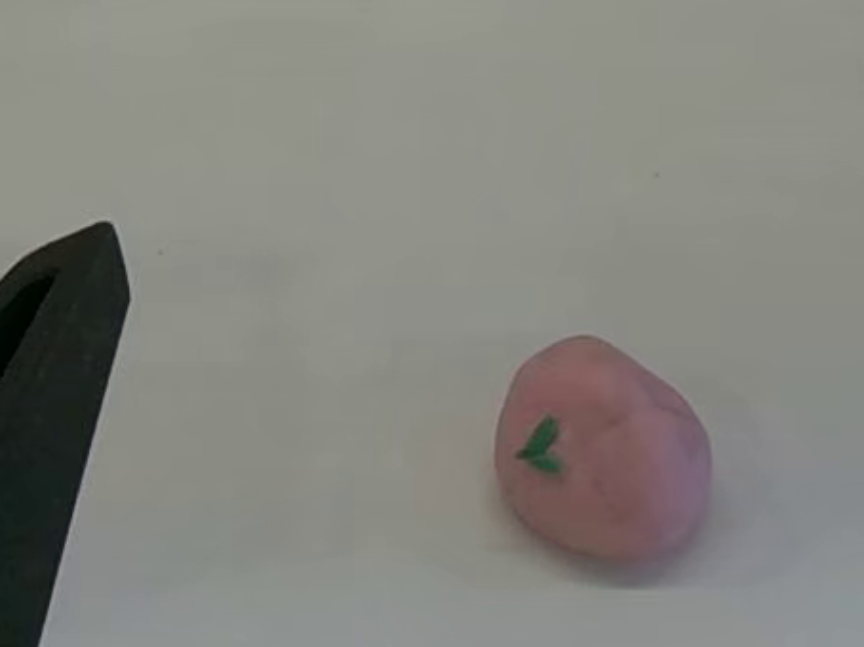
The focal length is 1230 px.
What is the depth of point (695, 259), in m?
0.47
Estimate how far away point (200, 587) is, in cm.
35.2
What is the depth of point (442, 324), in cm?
44.0
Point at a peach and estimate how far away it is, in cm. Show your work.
Position in the image: (602, 448)
Edges: (506, 396), (701, 526)
Apparent size = sqrt((701 - 506)^2 + (526 - 396)^2) = 234 px
True size ≈ 6.5 cm
Depth = focal length * true size / apparent size = 1230 * 6.5 / 234 = 34.2 cm
